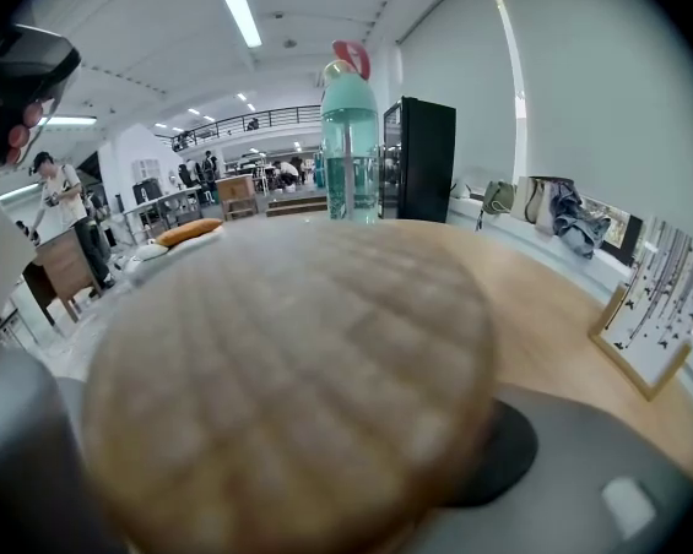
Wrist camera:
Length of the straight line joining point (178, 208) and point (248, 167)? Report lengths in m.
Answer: About 2.22 metres.
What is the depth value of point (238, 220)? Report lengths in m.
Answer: About 3.10 metres.
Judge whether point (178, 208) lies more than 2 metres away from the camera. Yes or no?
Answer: Yes.
